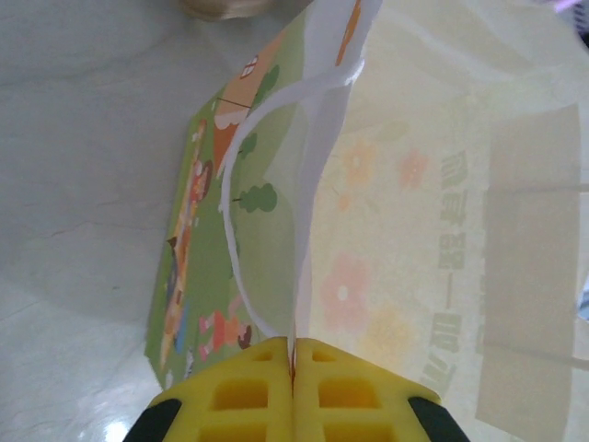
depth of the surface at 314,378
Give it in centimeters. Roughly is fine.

7

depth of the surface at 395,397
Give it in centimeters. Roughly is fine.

6

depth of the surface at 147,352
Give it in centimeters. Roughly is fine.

30

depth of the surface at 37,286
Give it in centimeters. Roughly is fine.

28

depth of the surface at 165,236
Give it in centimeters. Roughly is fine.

32

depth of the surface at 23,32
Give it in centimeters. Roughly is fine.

28

